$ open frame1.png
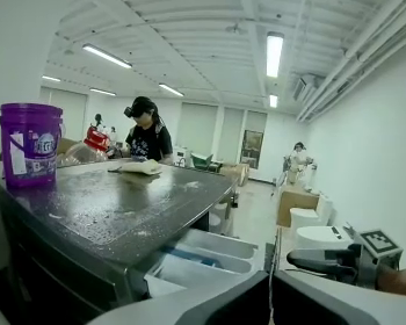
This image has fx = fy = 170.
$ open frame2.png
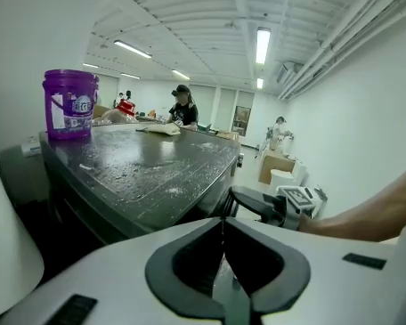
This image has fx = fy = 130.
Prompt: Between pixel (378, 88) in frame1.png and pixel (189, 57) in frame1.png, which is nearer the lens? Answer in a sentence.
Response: Pixel (378, 88) in frame1.png is closer to the camera.

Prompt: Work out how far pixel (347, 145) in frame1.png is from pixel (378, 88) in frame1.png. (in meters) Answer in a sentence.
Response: I get 0.97 m.

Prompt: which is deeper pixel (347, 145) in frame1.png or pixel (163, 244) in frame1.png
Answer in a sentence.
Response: Pixel (347, 145) in frame1.png is the more distant one.

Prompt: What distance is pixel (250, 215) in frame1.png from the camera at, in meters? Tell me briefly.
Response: Estimated at 3.10 m.

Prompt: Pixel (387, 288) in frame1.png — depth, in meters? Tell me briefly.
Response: Depth: 0.11 m.

